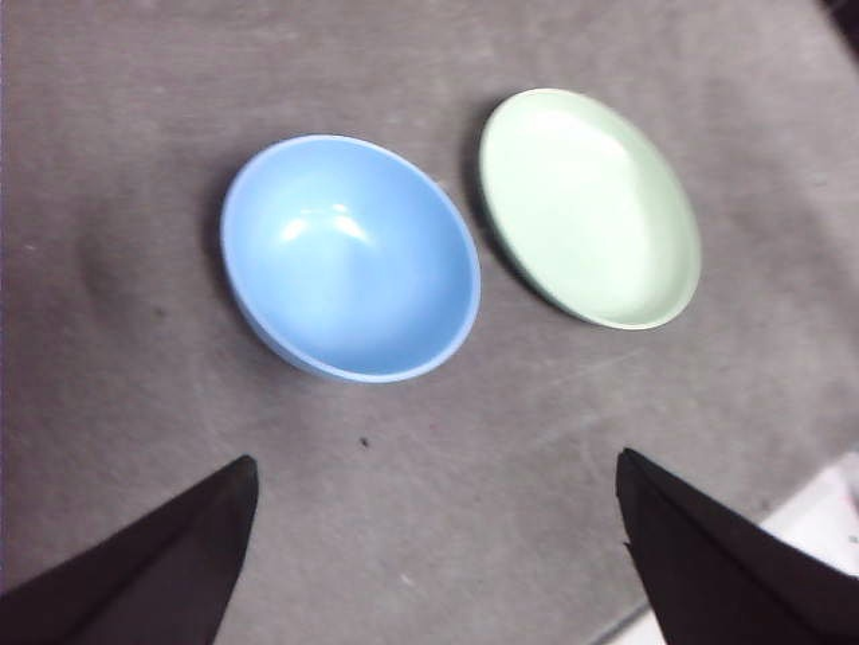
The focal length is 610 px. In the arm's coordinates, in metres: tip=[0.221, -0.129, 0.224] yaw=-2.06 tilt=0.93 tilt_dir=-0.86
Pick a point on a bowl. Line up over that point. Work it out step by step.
Bowl: at (350, 254)
Going straight down, the gripper lands at: (256, 571)
Error right in the image ≈ 0.029 m
Error up in the image ≈ 0.174 m
Image right, in the arm's axes = (cos(yaw), sin(yaw)) = (cos(-2.06), sin(-2.06)) = (-0.470, -0.883)
Image up, in the arm's axes = (-sin(yaw), cos(yaw)) = (0.883, -0.470)
Move = error right × image right + error up × image up = 0.029 × (-0.470, -0.883) + 0.174 × (0.883, -0.470) = (0.140, -0.107) m
New position = tip + move = (0.221, -0.129) + (0.140, -0.107) = (0.361, -0.236) m
Distance to move = √(0.140² + (-0.107)²) = 0.176 m
Lined up already (within 0.02 m)? 0.176 ≥ 0.02, so no
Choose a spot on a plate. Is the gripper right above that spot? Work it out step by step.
Plate: at (589, 203)
Going straight down, the gripper lands at: (256, 571)
Error right in the image ≈ 0.223 m
Error up in the image ≈ 0.281 m
Image right, in the arm's axes = (cos(yaw), sin(yaw)) = (cos(-2.06), sin(-2.06)) = (-0.470, -0.883)
Image up, in the arm's axes = (-sin(yaw), cos(yaw)) = (0.883, -0.470)
Move = error right × image right + error up × image up = 0.223 × (-0.470, -0.883) + 0.281 × (0.883, -0.470) = (0.143, -0.329) m
New position = tip + move = (0.221, -0.129) + (0.143, -0.329) = (0.364, -0.458) m
Distance to move = √(0.143² + (-0.329)²) = 0.359 m
Lined up (within 0.02 m)? 0.359 ≥ 0.02, so no
